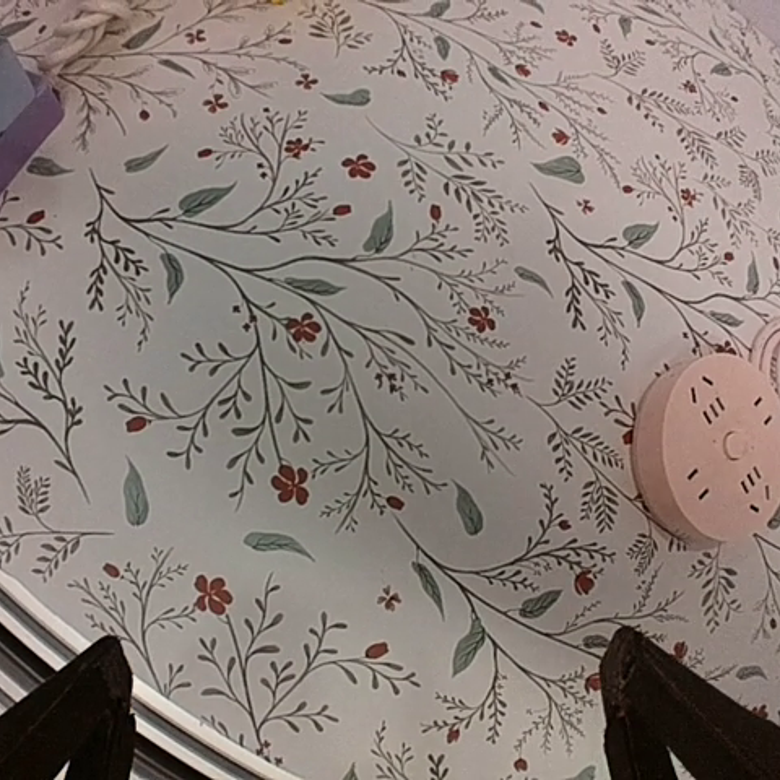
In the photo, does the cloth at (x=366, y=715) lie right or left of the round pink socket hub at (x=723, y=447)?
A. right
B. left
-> B.
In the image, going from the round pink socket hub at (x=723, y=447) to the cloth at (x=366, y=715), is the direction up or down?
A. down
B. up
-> A.
